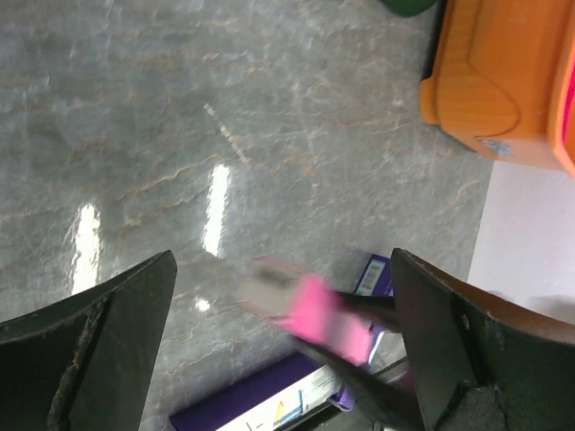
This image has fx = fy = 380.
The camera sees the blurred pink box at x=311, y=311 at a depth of 0.226 metres.
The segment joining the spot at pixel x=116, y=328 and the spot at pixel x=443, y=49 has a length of 0.520 metres.
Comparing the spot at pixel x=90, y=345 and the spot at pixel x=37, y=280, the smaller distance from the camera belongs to the spot at pixel x=90, y=345.
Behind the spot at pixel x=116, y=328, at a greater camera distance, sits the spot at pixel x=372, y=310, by 0.151 metres.
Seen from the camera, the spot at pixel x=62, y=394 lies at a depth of 0.075 metres.
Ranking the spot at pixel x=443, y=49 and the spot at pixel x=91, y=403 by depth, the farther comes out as the spot at pixel x=443, y=49.
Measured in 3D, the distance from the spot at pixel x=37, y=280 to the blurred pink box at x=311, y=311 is 0.165 metres.
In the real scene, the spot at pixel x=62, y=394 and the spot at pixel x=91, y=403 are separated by 0.013 metres, point to point.
